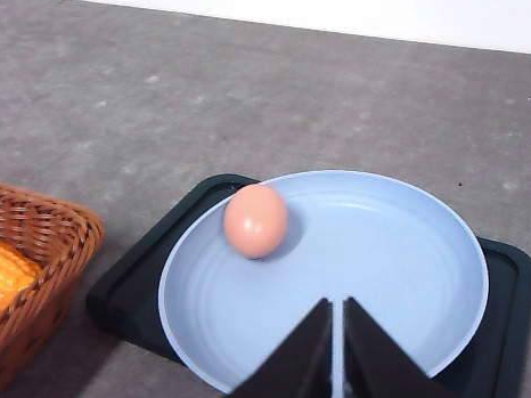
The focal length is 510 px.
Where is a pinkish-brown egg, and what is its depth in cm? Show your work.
Pixel: (256, 221)
Edge pixels: (255, 184), (255, 258)
Apparent span = 258 − 184 = 74 px
Physical span ≈ 5.1 cm
Depth = focal length × physical span / apparent span = 510 × 5.1 / 74 = 35.1 cm
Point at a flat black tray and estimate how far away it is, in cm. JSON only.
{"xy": [507, 315], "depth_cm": 31.9}
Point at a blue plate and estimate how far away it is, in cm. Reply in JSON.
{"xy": [394, 258], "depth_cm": 35.0}
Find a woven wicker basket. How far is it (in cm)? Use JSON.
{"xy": [24, 258], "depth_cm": 31.2}
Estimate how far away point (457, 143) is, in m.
0.482
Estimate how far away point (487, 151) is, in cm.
47.1
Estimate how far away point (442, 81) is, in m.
0.581
